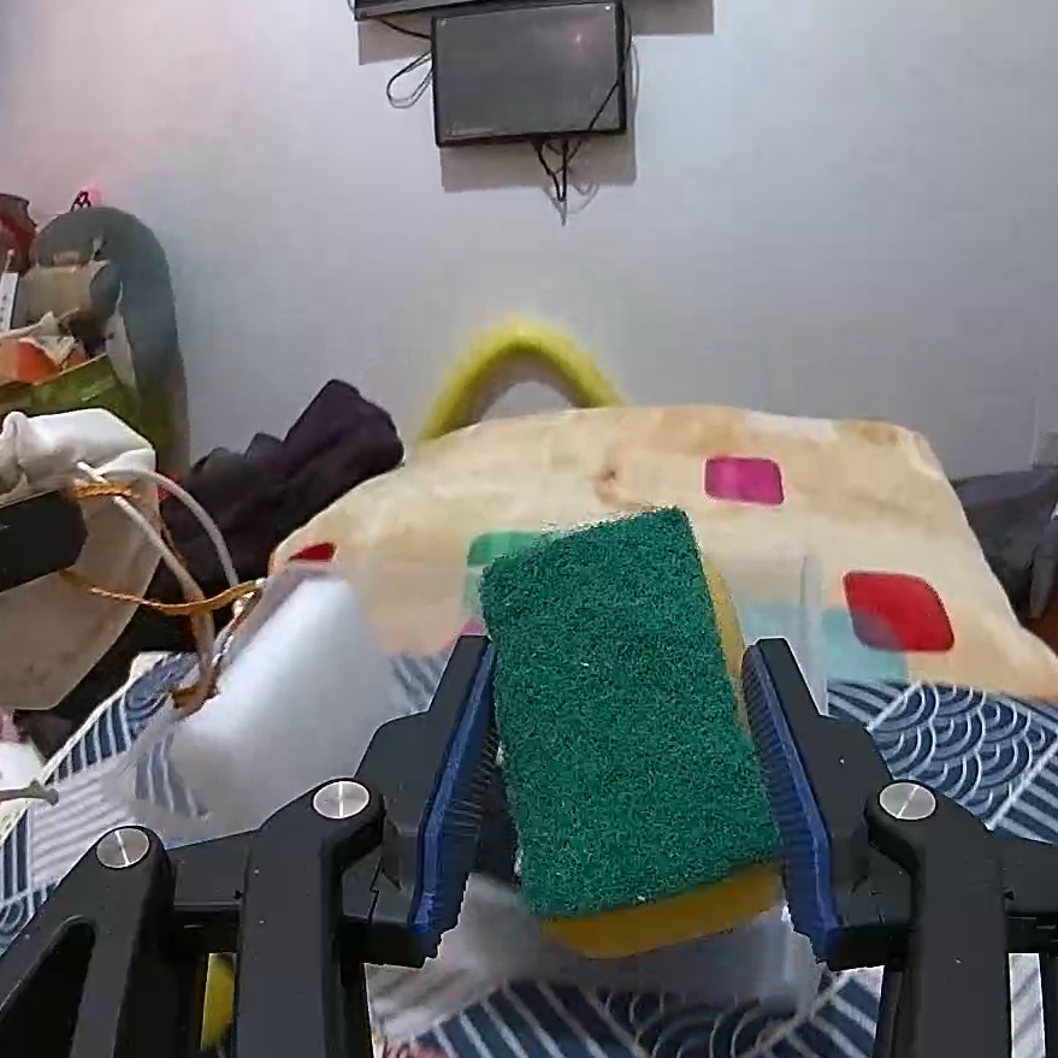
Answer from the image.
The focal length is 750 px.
1. Using pixel coordinates with the origin at the top-left corner, does the green-topped yellow sponge have a larger x value than the white foam block seen at column 289, row 695?
[A] yes
[B] no
A
2. With only the camera's flash as light, would the white foam block seen at column 289, row 695 receive less flash light than the green-topped yellow sponge?
[A] yes
[B] no
A
3. If the camera fired its flash, would the white foam block seen at column 289, row 695 catch more of that light than the green-topped yellow sponge?
[A] yes
[B] no
B
4. If a scanner moves across this frame left to right, which of the white foam block seen at column 289, row 695 or the green-topped yellow sponge gets scanned earlier?
[A] the white foam block
[B] the green-topped yellow sponge
A
